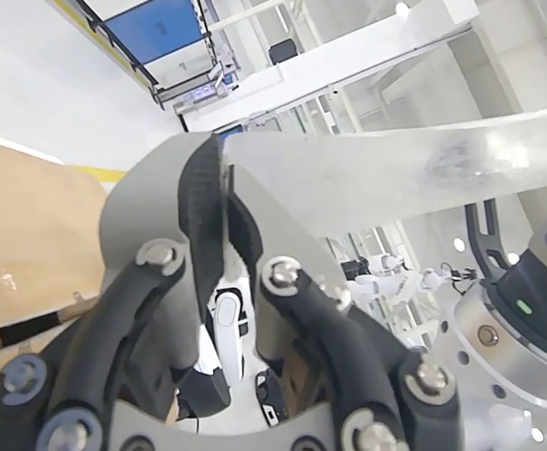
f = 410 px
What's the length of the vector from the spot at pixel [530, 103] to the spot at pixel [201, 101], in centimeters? 496.0
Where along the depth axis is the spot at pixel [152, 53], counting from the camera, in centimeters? 452.0
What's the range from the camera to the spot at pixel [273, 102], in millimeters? 6705
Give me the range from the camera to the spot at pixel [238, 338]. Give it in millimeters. 2322
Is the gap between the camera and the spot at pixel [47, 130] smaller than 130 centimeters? no
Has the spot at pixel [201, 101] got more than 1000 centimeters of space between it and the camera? no
